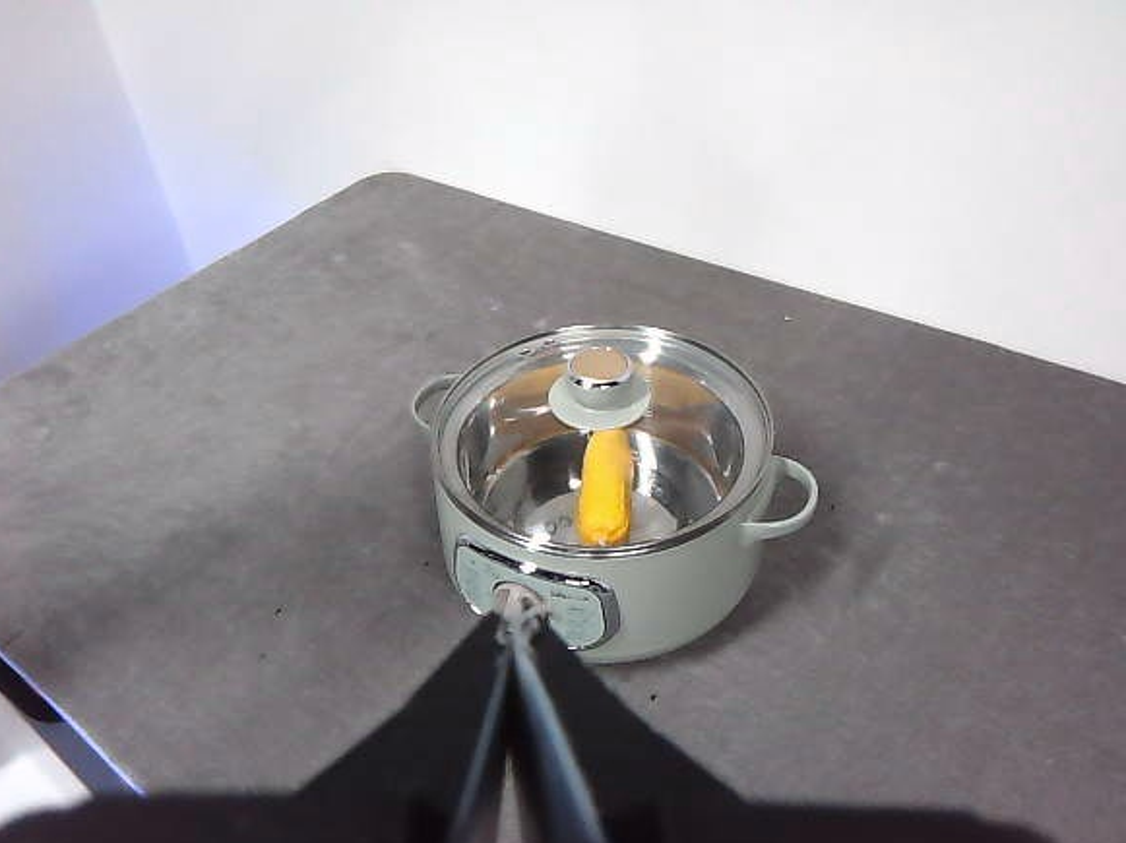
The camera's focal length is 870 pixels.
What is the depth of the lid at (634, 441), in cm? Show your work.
Real span ~ 23.4 cm
Edge pixels: (435, 441), (770, 441)
Span in pixels = 770 - 435 = 335 px
Distance from the camera = focal length * real span / span in pixels = 870 * 23.4 / 335 = 60.8 cm
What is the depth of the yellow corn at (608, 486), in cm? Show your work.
Real span ~ 3.5 cm
Edge pixels: (582, 485), (630, 488)
Span in pixels = sqrt((630 - 582)**2 + (488 - 485)**2) = 48 px
Distance from the camera = focal length * real span / span in pixels = 870 * 3.5 / 48 = 63.4 cm
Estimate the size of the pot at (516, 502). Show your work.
Real span ~ 24.3 cm
Edge pixels: (447, 559), (769, 421)
Span in pixels = sqrt((769 - 447)**2 + (559 - 421)**2) = 350 px
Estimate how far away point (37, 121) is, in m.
1.345
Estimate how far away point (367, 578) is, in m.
0.704
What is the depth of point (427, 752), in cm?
8.6
